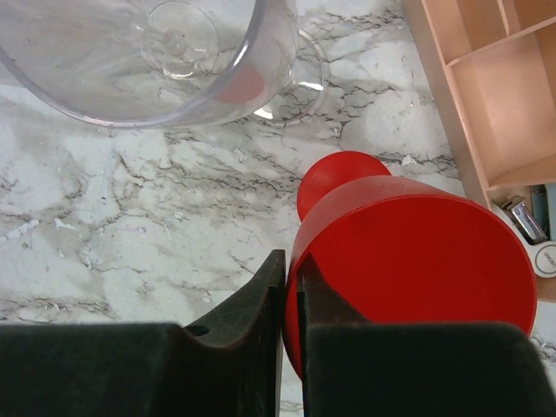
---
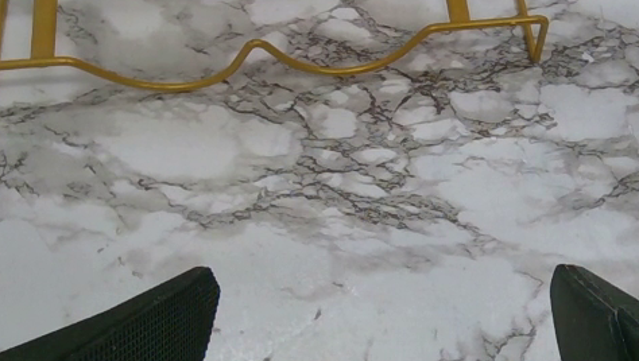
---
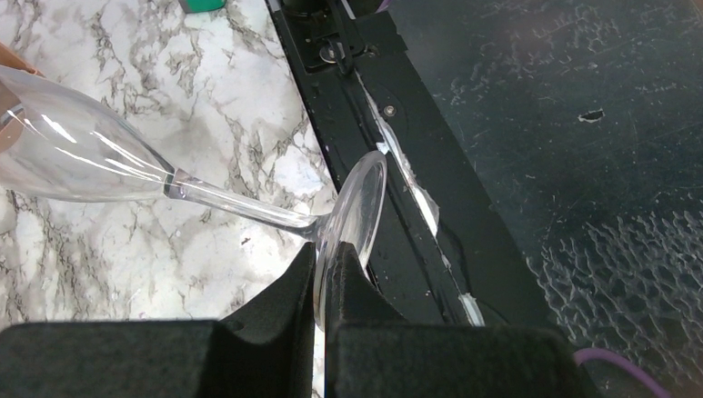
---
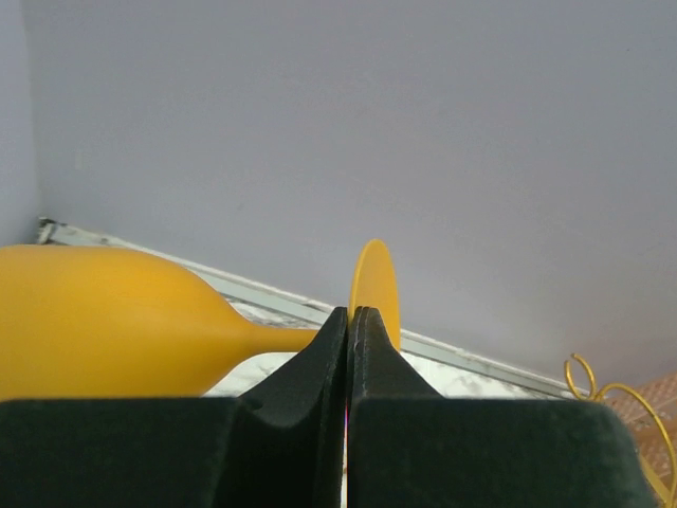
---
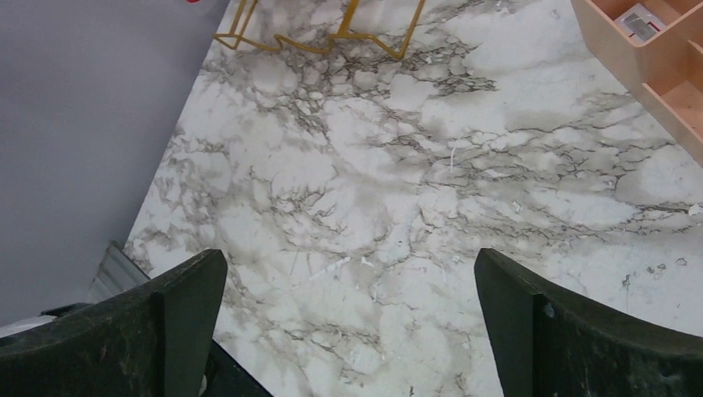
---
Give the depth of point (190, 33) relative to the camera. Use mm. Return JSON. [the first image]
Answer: {"answer_mm": 265}
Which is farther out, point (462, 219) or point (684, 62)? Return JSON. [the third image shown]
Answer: {"answer": "point (684, 62)"}
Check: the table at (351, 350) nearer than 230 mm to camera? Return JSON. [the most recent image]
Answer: {"answer": false}
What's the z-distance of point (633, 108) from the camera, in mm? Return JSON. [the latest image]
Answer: {"answer_mm": 327}
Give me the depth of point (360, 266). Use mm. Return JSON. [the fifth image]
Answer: {"answer_mm": 443}
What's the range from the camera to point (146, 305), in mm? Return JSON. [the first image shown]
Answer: {"answer_mm": 325}
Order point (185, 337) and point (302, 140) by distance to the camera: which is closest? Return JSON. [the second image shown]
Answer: {"answer": "point (185, 337)"}
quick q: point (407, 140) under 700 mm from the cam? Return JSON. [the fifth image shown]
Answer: {"answer": true}
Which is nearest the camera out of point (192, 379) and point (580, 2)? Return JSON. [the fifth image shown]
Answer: {"answer": "point (192, 379)"}
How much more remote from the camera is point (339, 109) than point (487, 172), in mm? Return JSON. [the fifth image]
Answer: {"answer_mm": 138}
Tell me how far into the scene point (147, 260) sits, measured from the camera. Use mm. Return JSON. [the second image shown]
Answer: {"answer_mm": 342}
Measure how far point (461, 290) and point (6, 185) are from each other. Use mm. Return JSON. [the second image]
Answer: {"answer_mm": 268}
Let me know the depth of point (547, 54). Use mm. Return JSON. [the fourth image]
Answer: {"answer_mm": 362}
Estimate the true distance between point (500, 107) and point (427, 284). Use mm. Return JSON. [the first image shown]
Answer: {"answer_mm": 143}
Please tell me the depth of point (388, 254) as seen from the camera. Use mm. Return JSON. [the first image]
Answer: {"answer_mm": 158}
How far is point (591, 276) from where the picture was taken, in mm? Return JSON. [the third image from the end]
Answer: {"answer_mm": 325}
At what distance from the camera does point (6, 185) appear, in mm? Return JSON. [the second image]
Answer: {"answer_mm": 366}
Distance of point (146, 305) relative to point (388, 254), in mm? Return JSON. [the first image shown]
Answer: {"answer_mm": 238}
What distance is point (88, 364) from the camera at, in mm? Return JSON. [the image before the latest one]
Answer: {"answer_mm": 135}
